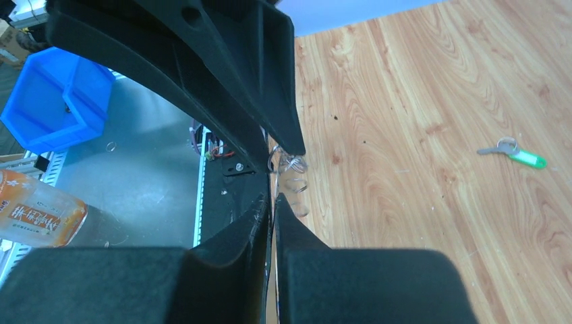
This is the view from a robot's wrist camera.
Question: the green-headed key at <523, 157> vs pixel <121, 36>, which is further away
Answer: The green-headed key at <523, 157>.

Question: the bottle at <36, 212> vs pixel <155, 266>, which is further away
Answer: The bottle at <36, 212>.

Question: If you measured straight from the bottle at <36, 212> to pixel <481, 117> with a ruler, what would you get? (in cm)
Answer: Approx. 73.1 centimetres.

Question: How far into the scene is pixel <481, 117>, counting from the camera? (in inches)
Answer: Approx. 18.4 inches.

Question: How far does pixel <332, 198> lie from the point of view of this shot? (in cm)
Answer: Approx. 45.6 centimetres.

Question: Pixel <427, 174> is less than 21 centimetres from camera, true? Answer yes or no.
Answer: No.

